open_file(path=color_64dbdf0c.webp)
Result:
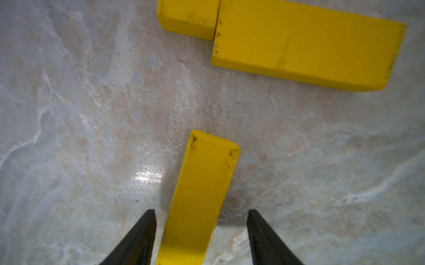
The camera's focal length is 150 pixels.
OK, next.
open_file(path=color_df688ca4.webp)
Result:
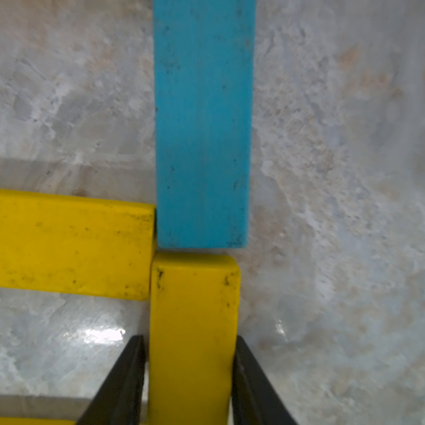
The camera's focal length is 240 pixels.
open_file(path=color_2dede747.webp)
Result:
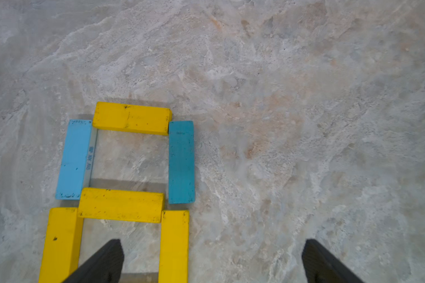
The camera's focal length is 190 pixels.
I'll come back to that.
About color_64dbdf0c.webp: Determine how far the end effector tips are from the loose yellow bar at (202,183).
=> 0.025 m
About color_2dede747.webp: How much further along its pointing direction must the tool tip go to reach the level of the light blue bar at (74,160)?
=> 0.122 m
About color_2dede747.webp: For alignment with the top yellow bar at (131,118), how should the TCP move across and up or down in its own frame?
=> Left 0.103 m; up 0.009 m
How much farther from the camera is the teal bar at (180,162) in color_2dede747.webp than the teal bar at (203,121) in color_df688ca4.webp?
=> 0.149 m
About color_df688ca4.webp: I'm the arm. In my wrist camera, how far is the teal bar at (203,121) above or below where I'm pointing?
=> Up 0.079 m
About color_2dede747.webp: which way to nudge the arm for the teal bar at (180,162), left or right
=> Left
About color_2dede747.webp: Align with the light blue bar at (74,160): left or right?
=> Left
